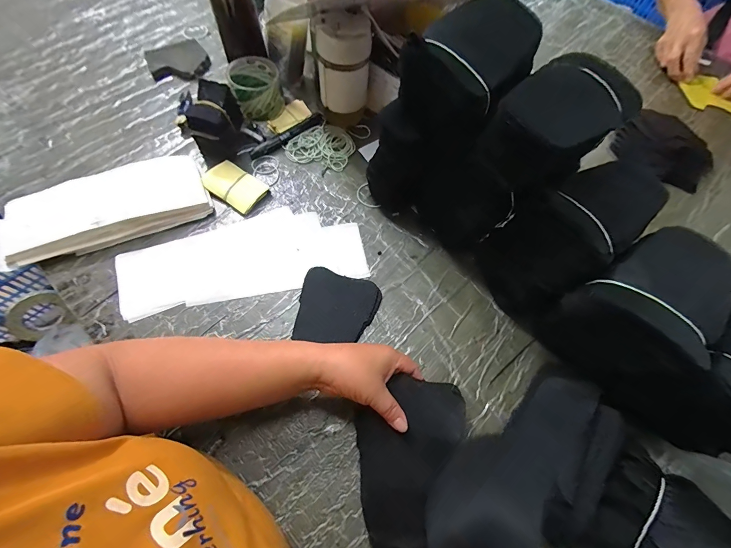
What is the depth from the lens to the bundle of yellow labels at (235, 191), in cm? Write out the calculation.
Edge pixels: (210, 169), (258, 202)
Physical span parallel to the image plane ≈ 9.4 cm
Apparent span = √((258 - 210)² + (202 - 169)²) = 58 px
Focal length ≈ 330 px
Depth = focal length × physical span / apparent span = 330 × 9.4 / 58 = 53.5 cm
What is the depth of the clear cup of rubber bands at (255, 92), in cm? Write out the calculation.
Edge pixels: (255, 56), (255, 121)
Physical span parallel to the image plane ≈ 11.2 cm
Apparent span = 121 - 56 = 65 px
Depth = focal length × physical span / apparent span = 330 × 11.2 / 65 = 56.9 cm
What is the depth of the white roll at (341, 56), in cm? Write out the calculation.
Edge pixels: (342, 10), (350, 114)
Physical span parallel to the image plane ≈ 17.1 cm
Apparent span = √((350 - 342)² + (114 - 10)²) = 104 px
Depth = focal length × physical span / apparent span = 330 × 17.1 / 104 = 54.3 cm
